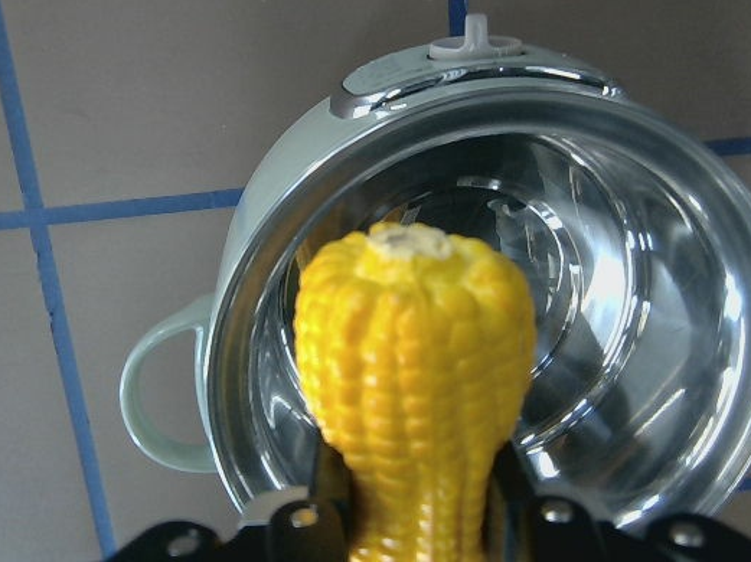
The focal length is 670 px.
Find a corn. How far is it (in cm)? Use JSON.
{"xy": [415, 324], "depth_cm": 12.7}
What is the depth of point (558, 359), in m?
0.368
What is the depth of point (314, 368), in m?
0.138
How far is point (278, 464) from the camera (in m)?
0.284
